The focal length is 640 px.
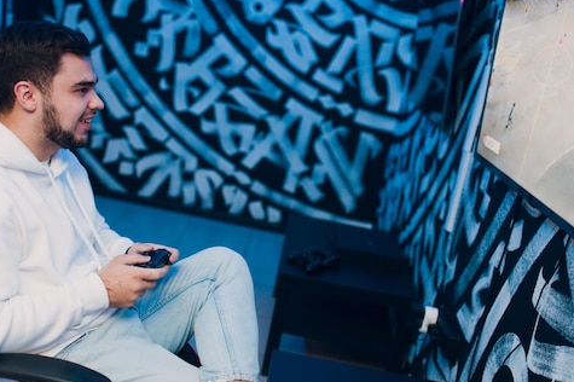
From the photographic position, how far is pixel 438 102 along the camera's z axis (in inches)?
99.6

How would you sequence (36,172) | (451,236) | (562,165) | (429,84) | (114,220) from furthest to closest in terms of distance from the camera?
(114,220) → (429,84) → (451,236) → (36,172) → (562,165)

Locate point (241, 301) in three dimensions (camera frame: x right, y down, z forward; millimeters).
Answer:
(-113, 272, 1553)

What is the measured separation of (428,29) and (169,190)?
191 centimetres

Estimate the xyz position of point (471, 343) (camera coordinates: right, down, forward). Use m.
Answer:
(0.48, 0.40, 1.67)

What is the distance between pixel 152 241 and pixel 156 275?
218 centimetres

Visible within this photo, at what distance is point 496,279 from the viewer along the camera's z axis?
159cm

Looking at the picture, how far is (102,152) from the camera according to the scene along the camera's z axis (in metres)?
4.03

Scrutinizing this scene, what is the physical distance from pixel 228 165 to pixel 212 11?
3.05 ft

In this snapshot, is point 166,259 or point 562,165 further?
point 166,259

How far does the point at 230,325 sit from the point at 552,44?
3.04 feet

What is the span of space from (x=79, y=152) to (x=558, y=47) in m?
3.33

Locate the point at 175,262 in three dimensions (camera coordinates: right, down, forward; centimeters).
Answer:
(-29, 19, 167)

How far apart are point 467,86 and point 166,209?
2.40 m

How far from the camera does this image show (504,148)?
151cm

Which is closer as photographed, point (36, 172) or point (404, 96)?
point (36, 172)

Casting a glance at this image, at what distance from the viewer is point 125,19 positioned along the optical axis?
382cm

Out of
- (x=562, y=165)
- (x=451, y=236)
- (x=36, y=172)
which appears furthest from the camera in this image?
(x=451, y=236)

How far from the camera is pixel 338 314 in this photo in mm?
2596

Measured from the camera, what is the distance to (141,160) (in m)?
4.01

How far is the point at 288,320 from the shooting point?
2449 millimetres

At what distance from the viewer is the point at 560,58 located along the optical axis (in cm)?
126

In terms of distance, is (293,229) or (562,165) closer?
(562,165)
